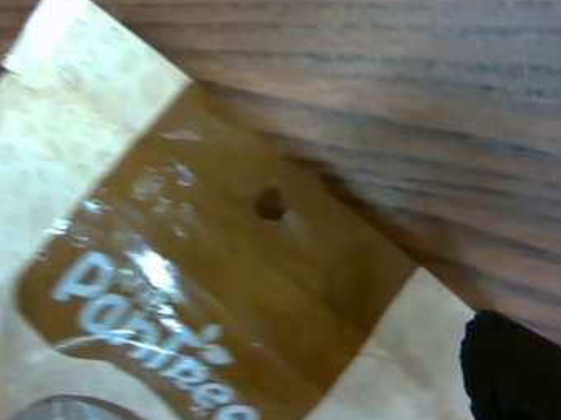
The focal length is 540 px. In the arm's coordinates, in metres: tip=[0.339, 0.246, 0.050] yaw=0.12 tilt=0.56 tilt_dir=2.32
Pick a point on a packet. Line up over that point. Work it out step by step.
Packet: pixel (195, 306)
Where the gripper would land: (241, 301)
Offset right in the image ≈ -0.010 m
Offset up in the image ≈ -0.002 m
Image right, in the arm's axes = (cos(yaw), sin(yaw)) = (cos(0.12), sin(0.12)) = (0.993, 0.120)
Image up, in the arm's axes = (-sin(yaw), cos(yaw)) = (-0.120, 0.993)
Move = offset right × image right + offset up × image up = -0.010 × (0.993, 0.120) + (-0.002) × (-0.120, 0.993) = (-0.010, -0.003) m
Target = tip + move = (0.339, 0.246) + (-0.010, -0.003) = (0.329, 0.243) m
Length of the move = √((-0.010)² + (-0.003)²) = 0.010 m
Lined up before moving (within 0.02 m)? 0.010 < 0.02, so yes
